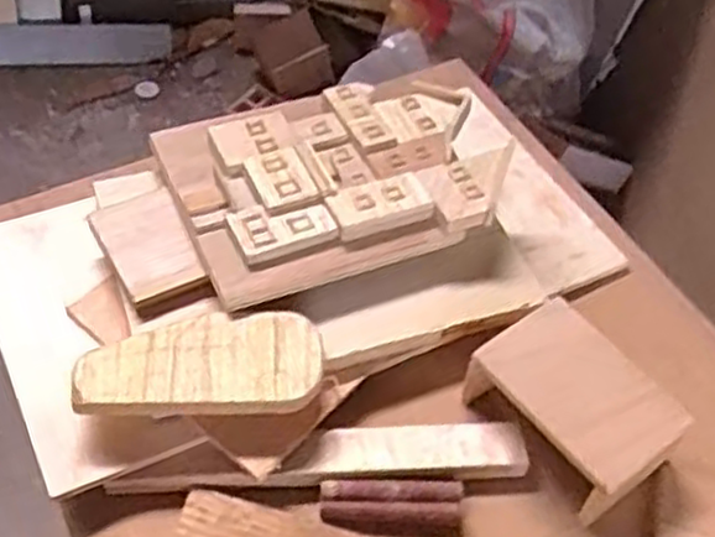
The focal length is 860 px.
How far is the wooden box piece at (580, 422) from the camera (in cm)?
61.8
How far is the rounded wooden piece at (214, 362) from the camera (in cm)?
61.0
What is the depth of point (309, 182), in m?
0.69
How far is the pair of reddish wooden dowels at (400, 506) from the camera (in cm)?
59.8
